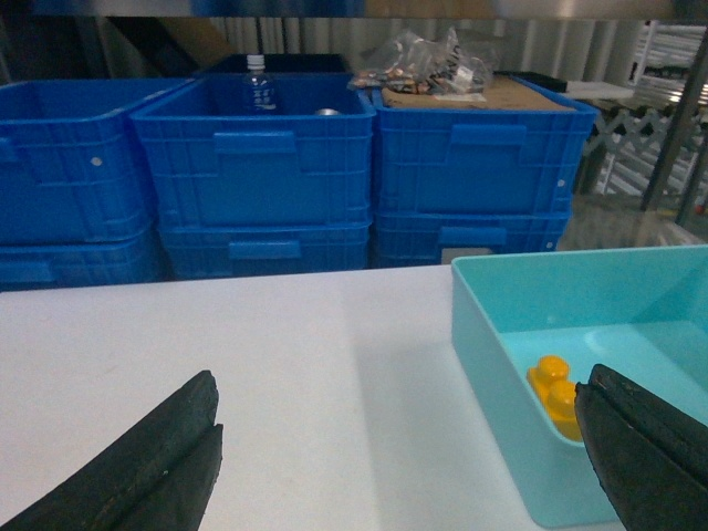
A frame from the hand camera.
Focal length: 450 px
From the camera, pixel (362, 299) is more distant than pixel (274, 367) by 11 cm.
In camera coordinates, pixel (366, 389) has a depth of 44 cm.
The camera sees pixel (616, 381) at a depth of 9 cm.
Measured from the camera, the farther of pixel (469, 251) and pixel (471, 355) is pixel (469, 251).
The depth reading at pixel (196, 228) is 64 cm.
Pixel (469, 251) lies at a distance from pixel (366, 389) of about 37 cm.
